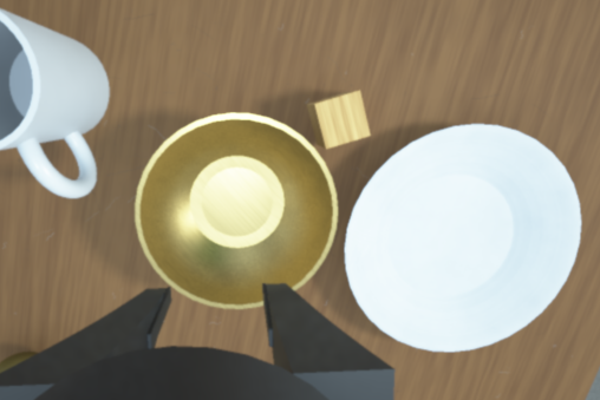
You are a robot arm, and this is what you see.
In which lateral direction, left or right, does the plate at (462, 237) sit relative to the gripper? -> right
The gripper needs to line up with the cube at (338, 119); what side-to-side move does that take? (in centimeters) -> right by 7.1 cm
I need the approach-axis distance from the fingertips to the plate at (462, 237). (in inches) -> 6.0 in
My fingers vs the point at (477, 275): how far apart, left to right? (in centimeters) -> right by 19.1 cm
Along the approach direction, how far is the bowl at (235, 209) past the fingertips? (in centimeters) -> 15.0 cm
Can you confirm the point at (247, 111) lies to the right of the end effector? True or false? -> true
